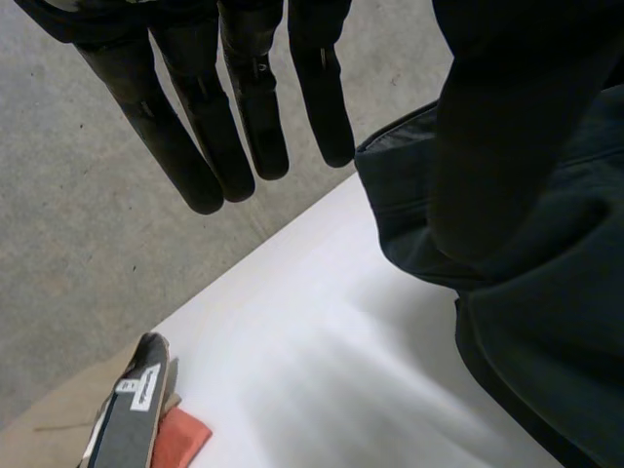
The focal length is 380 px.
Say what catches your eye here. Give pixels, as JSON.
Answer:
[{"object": "dark garment", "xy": [546, 312]}]

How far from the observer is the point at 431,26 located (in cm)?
82.7

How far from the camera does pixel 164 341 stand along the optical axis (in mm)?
439

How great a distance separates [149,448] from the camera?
12.52 inches

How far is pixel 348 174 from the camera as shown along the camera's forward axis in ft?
2.578

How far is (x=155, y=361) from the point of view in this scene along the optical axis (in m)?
0.418

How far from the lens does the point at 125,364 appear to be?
1.400ft

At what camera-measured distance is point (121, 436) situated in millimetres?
340
